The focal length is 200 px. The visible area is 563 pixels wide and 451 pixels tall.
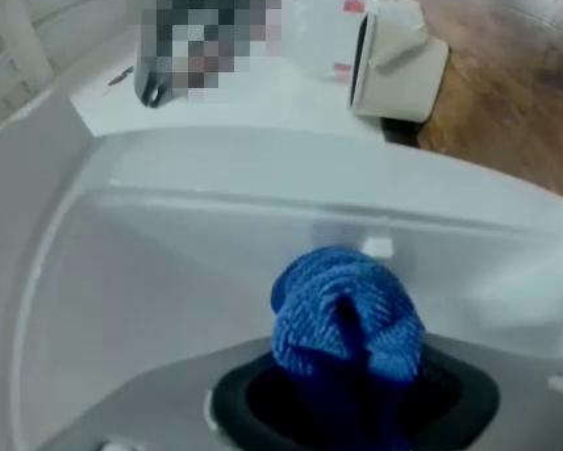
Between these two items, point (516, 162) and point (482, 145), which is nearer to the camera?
point (516, 162)

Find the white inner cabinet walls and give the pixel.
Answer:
(175,280)

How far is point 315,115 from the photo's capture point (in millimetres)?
537

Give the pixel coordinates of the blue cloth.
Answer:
[347,324]

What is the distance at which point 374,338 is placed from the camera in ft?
0.20

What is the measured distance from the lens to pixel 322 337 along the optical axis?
0.07 metres

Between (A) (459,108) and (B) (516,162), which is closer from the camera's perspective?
(B) (516,162)

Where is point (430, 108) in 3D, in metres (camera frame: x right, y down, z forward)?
(0.343, -0.299, 0.354)

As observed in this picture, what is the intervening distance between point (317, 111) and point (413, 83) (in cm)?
28.1

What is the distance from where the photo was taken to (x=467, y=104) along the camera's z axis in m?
0.23

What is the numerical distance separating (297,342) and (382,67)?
0.52 metres

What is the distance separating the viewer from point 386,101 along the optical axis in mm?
386

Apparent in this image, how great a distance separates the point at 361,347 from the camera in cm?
6.4

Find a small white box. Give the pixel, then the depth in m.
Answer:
(400, 63), 0.318 m

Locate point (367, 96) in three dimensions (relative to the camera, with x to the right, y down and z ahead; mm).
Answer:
(183, -309, 390)

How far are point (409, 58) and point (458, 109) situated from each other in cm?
16.6

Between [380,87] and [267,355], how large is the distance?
52.4 cm

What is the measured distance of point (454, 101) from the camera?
269 millimetres

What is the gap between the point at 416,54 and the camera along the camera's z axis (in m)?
0.29

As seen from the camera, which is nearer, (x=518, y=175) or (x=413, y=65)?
(x=518, y=175)
